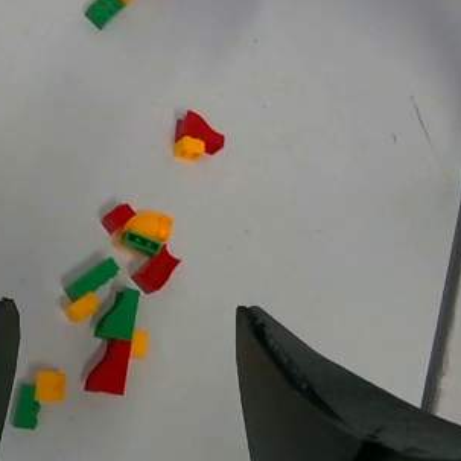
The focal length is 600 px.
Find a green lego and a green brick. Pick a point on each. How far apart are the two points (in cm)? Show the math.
Green lego: pixel (117, 324), depth ≈ 35.4 cm
Green brick: pixel (105, 271), depth ≈ 35.9 cm
Offset across the image ≈ 3.2 cm
Depth offset = 35.9 - 35.4 = 0.5 cm
Total distance = √(offset across the image² + depth offset²) = √(3.2² + 0.5²) = 3.2 cm
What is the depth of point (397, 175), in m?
0.519
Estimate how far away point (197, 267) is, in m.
0.405
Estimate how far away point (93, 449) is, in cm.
34.4
